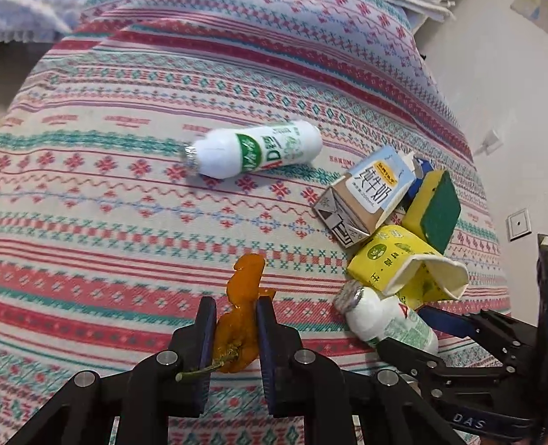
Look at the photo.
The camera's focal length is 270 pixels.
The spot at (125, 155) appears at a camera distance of 169 millimetres.
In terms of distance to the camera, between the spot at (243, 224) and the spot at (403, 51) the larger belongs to the spot at (403, 51).
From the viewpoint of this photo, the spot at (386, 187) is 206 millimetres away.
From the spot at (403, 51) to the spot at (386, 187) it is 173 millimetres.
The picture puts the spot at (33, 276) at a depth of 115 millimetres.
